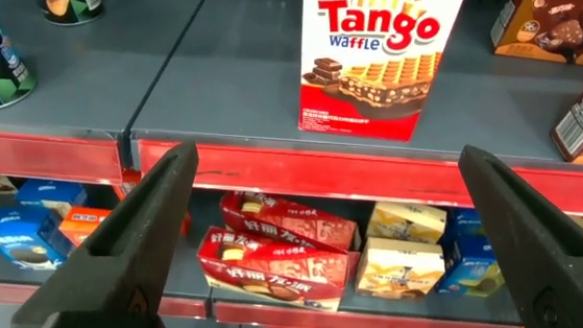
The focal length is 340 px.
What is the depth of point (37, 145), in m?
0.30
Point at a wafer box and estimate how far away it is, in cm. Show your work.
Position in the image: (377, 53)
Edges: (301, 53), (440, 59)
Size in the image = √((440 - 301)² + (59 - 53)²) = 139 px
Actual size ≈ 9.9 cm
Depth = focal length · actual size / size in the image = 340 · 9.9 / 139 = 24.2 cm
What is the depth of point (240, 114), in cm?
32.1
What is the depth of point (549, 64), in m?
0.40
